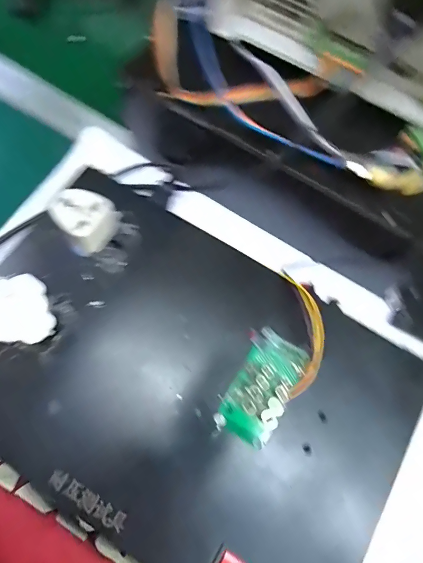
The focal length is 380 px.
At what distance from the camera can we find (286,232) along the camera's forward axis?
1.247 feet

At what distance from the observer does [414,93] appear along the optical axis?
276mm

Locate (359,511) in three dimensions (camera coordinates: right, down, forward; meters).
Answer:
(0.104, 0.162, 0.266)

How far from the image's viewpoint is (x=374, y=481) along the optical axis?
27.1 centimetres

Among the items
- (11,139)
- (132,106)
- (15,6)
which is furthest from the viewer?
(15,6)

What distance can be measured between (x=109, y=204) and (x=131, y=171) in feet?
0.37

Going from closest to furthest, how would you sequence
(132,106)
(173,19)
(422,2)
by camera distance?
(422,2) < (173,19) < (132,106)

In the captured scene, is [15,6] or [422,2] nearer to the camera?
[422,2]

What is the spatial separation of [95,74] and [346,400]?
487 millimetres

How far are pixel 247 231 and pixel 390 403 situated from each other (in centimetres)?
23.8

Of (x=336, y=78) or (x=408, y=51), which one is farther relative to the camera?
(x=336, y=78)

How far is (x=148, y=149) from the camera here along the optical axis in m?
0.42

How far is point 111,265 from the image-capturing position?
31.1cm

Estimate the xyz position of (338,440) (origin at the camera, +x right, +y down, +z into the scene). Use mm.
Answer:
(97, 122, 289)

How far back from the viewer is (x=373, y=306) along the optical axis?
0.37 m

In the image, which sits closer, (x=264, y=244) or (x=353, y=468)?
(x=353, y=468)

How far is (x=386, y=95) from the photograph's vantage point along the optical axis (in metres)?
0.28

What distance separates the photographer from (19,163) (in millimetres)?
403

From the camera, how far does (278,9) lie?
11.14 inches

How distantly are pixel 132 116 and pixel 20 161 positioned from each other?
130 millimetres

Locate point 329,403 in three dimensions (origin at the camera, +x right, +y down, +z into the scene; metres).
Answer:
(0.094, 0.098, 0.302)

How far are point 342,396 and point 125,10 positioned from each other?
0.59 meters

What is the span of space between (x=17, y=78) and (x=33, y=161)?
0.11m
